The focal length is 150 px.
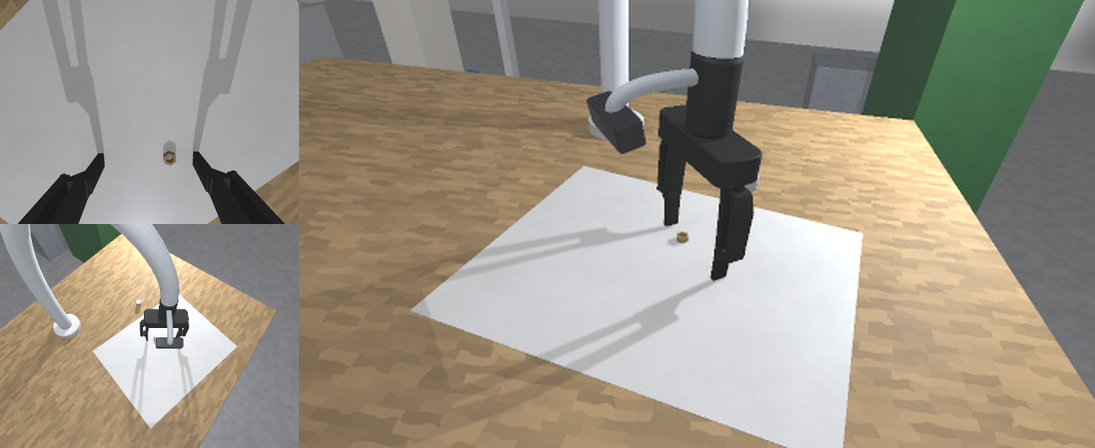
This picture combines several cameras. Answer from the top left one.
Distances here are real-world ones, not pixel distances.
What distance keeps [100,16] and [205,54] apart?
0.105m

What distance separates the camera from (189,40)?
0.484ft

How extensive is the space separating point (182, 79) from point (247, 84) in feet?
0.225

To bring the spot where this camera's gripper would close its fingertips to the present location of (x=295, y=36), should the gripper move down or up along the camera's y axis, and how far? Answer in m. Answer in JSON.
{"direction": "up", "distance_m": 0.126}

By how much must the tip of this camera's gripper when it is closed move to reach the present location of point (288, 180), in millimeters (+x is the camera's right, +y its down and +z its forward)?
(168, 31, 15)

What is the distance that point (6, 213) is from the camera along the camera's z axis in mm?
179

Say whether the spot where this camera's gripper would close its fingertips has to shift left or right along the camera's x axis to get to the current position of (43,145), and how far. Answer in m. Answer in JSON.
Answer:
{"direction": "left", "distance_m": 0.112}

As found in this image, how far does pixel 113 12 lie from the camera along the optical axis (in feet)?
0.460

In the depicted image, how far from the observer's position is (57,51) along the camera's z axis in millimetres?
145

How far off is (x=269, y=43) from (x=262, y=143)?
10.5 cm

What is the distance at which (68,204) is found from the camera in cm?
9.6

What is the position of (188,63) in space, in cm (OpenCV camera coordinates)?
(3.8, -4.8, 15.2)

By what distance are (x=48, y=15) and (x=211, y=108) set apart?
180 mm

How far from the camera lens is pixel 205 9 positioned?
14.2 centimetres

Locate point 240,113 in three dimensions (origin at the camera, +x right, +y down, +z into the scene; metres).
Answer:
(0.097, 0.002, 0.164)

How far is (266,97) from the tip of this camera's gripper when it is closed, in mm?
141

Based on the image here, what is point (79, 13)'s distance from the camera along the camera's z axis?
13.9 cm

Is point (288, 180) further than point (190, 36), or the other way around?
point (288, 180)

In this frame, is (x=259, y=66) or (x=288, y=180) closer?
(x=259, y=66)

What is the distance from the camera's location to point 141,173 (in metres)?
0.174

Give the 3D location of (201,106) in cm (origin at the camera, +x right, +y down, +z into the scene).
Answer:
(5.5, -0.6, 16.1)

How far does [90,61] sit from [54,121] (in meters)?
0.073

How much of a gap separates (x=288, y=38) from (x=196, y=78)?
97 millimetres

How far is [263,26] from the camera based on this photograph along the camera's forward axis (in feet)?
0.483
